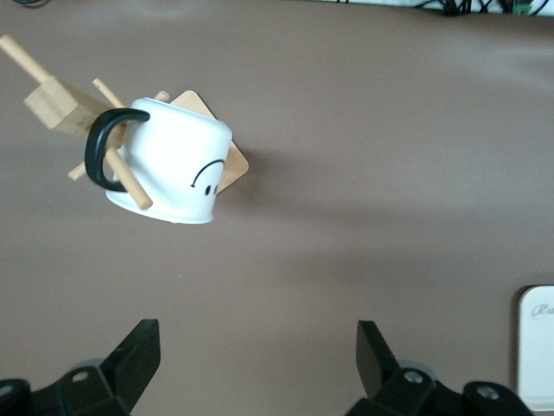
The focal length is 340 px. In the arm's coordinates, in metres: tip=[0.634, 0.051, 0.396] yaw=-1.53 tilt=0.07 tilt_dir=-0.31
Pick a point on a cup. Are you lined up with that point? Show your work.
Cup: pixel (177, 165)
Spot straight below the gripper: (268, 243)
Offset right in the picture ≈ -0.068 m
Offset up in the picture ≈ 0.097 m
Picture right, in the arm's axes = (cos(yaw), sin(yaw)) = (cos(-1.53), sin(-1.53)) = (0.041, -0.999)
Picture up, in the arm's axes = (-sin(yaw), cos(yaw)) = (0.999, 0.041)
Move = offset right × picture right + offset up × picture up = -0.068 × (0.041, -0.999) + 0.097 × (0.999, 0.041) = (0.094, 0.072) m
New position = tip + move = (0.634, 0.051) + (0.094, 0.072) = (0.728, 0.123) m
Distance to move = √(0.094² + 0.072²) = 0.118 m
Lined up (within 0.02 m)? 0.118 ≥ 0.02, so no
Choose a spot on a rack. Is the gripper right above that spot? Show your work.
Rack: pixel (56, 104)
Spot straight below the gripper: (268, 243)
Offset right in the picture ≈ -0.138 m
Offset up in the picture ≈ 0.135 m
Picture right, in the arm's axes = (cos(yaw), sin(yaw)) = (cos(-1.53), sin(-1.53)) = (0.041, -0.999)
Picture up, in the arm's axes = (-sin(yaw), cos(yaw)) = (0.999, 0.041)
Move = offset right × picture right + offset up × picture up = -0.138 × (0.041, -0.999) + 0.135 × (0.999, 0.041) = (0.129, 0.143) m
New position = tip + move = (0.634, 0.051) + (0.129, 0.143) = (0.763, 0.194) m
Distance to move = √(0.129² + 0.143²) = 0.193 m
Lined up (within 0.02 m)? 0.193 ≥ 0.02, so no
